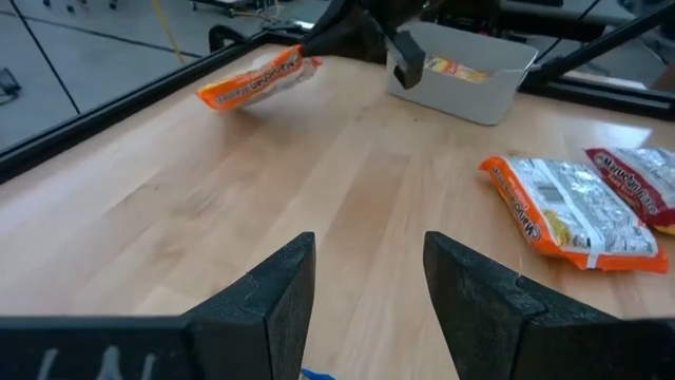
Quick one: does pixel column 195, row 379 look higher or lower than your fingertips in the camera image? Lower.
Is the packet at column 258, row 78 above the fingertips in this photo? Yes.
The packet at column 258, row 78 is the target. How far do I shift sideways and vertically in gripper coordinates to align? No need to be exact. Left: 10 cm, up: 5 cm.
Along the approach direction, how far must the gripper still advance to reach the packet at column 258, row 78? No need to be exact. 31 cm.
